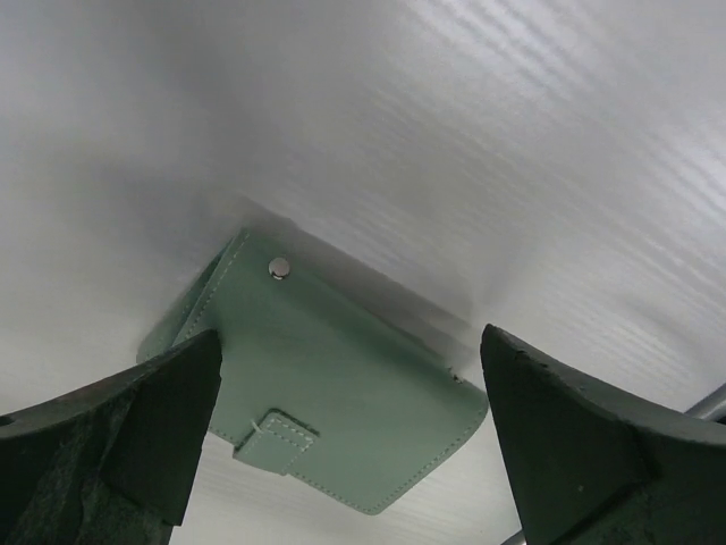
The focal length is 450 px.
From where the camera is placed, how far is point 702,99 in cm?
12.6

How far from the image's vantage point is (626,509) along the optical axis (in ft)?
0.229

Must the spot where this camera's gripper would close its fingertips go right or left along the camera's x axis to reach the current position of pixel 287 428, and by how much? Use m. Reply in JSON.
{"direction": "left", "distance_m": 0.024}

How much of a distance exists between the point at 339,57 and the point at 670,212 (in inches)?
4.58

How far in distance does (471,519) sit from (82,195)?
0.230m

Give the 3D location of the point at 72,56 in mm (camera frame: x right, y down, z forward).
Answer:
(-76, -57, 115)

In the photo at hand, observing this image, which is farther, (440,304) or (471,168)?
(440,304)

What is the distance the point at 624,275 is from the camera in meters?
0.156

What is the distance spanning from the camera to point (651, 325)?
16.8 centimetres

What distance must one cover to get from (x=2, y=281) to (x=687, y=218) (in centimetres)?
23.0

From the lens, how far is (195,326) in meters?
0.143

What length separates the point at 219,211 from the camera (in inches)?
5.44

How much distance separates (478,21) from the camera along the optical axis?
0.114m

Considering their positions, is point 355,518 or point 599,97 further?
point 355,518

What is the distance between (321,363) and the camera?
0.149 m

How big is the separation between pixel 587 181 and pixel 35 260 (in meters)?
0.179

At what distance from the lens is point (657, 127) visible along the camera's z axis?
0.129 metres

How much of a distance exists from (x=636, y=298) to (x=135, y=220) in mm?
175

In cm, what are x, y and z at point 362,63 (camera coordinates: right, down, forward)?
(0.0, -5.7, 11.8)

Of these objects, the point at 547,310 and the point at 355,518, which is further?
the point at 355,518

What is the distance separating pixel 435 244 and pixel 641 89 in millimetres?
73

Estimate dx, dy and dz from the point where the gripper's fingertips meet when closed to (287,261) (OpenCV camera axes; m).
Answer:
(-0.020, -0.025, -0.012)

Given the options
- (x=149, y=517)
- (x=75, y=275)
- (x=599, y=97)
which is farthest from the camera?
(x=75, y=275)

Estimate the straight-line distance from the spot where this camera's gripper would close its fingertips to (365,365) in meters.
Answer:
0.011

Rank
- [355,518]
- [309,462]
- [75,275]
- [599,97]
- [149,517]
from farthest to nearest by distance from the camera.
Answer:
[355,518] > [309,462] > [75,275] > [599,97] > [149,517]

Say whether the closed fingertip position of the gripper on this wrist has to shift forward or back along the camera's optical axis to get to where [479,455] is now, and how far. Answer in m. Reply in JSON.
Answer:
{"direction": "forward", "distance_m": 0.055}

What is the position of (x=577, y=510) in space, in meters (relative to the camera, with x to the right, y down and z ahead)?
(0.041, 0.045, 0.085)
